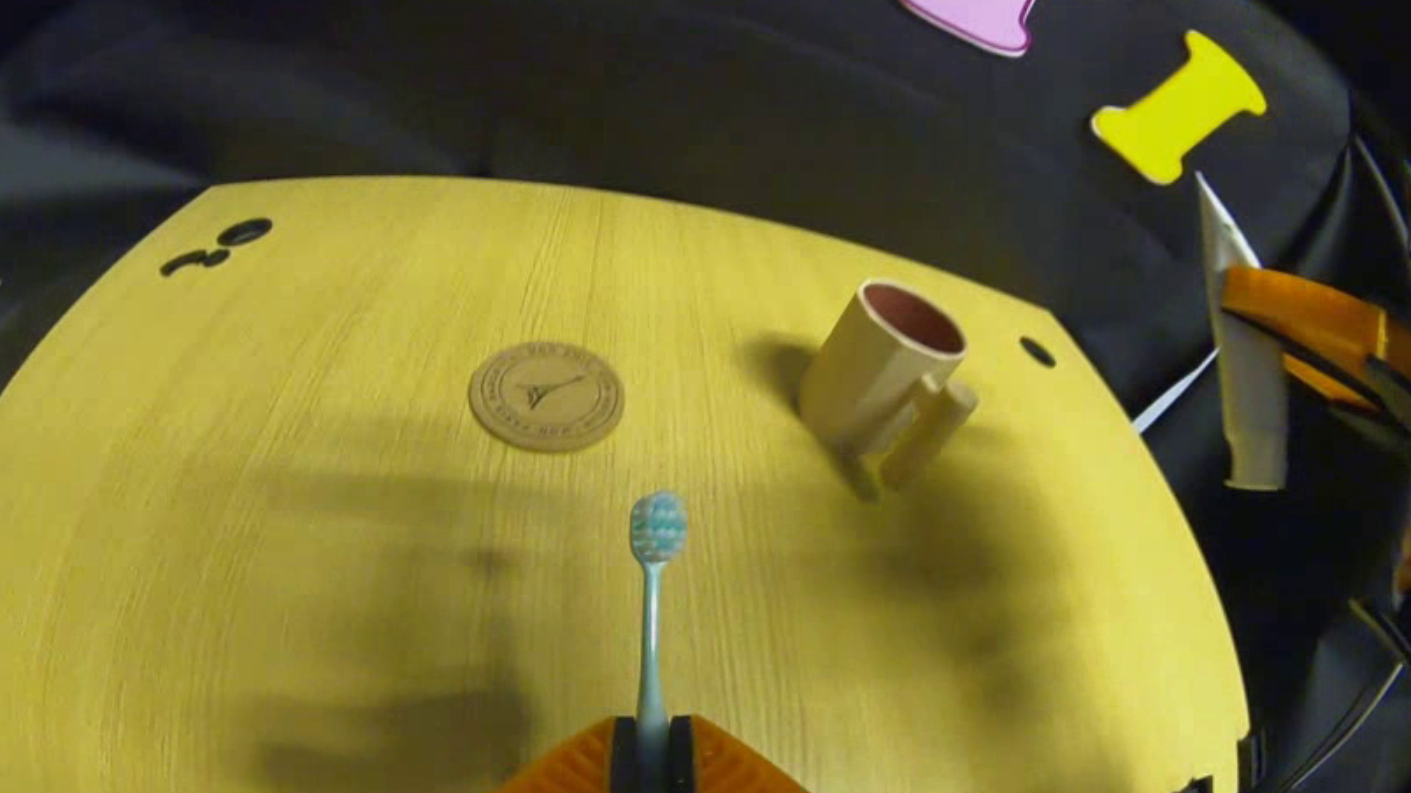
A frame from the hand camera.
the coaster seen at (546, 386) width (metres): 0.088
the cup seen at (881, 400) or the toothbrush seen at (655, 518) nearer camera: toothbrush
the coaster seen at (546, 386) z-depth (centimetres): 31.8
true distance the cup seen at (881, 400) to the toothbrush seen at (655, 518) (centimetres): 20.4
